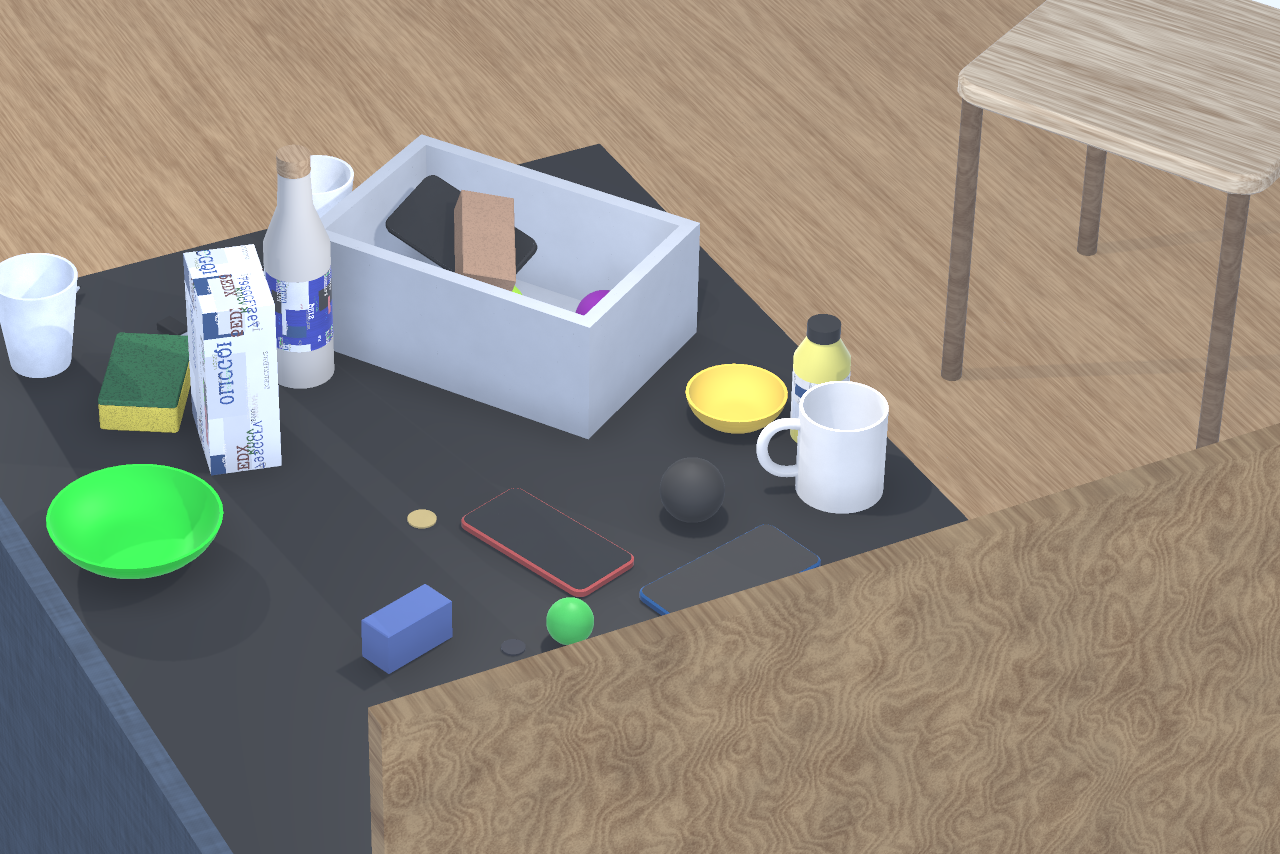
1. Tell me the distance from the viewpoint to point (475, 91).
5.83 m
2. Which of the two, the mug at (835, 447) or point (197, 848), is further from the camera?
the mug at (835, 447)
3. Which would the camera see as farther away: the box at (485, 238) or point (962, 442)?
point (962, 442)
